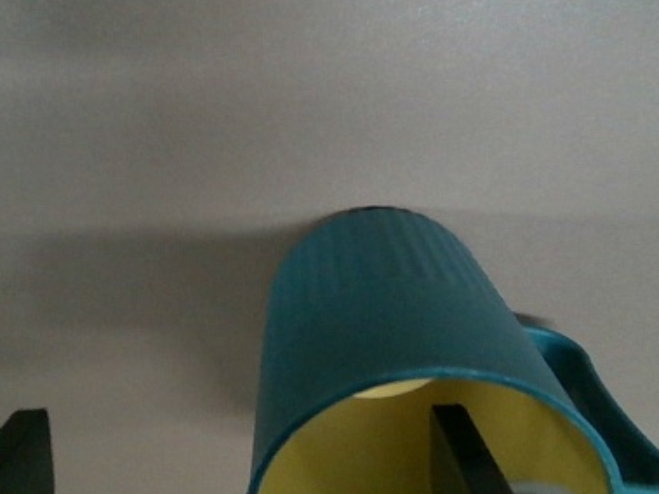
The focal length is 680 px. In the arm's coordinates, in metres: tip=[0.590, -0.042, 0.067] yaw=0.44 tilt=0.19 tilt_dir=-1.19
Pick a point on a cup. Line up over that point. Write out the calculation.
Cup: pixel (397, 399)
Spot straight below the gripper: (243, 418)
Offset right in the image ~ 0.047 m
Offset up in the image ~ -0.034 m (measured parallel to the ground, though from here the point appears above the landing spot)
Image right, in the arm's axes = (cos(yaw), sin(yaw)) = (cos(0.44), sin(0.44)) = (0.905, 0.426)
Image up, in the arm's axes = (-sin(yaw), cos(yaw)) = (-0.426, 0.905)
Move = offset right * image right + offset up * image up = 0.047 * (0.905, 0.426) + (-0.034) * (-0.426, 0.905) = (0.057, -0.011) m
New position = tip + move = (0.590, -0.042) + (0.057, -0.011) = (0.647, -0.053) m
Length of the move = sqrt(0.057**2 + (-0.011)**2) = 0.058 m
Already lined up (within 0.02 m)? 0.058 >= 0.02, so no
